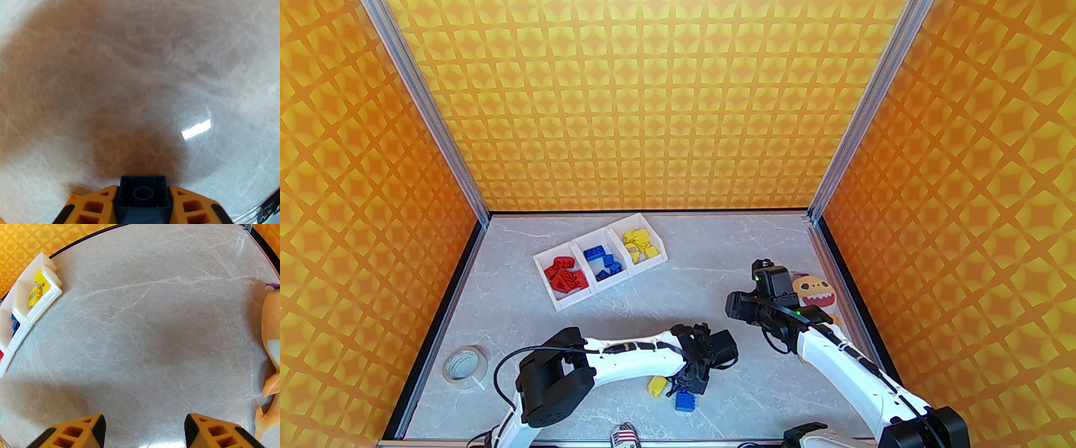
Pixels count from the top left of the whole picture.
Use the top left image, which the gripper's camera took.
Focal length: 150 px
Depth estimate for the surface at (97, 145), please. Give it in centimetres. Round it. Approximately 10 cm
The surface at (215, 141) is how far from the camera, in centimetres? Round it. Approximately 9 cm
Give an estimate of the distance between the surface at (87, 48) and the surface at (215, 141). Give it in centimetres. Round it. Approximately 11 cm
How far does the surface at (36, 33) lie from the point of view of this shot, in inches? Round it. Approximately 3 in
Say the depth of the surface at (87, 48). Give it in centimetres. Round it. Approximately 8 cm
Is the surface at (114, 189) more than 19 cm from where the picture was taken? No
